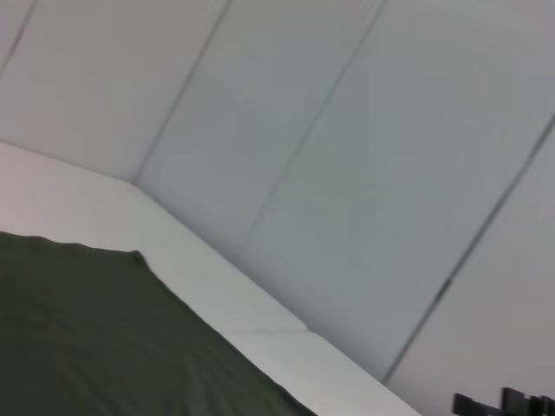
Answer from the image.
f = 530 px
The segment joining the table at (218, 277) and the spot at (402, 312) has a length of 32.2 cm.
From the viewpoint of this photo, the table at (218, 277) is 92.2 cm away.
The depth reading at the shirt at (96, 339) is 51.3 cm.
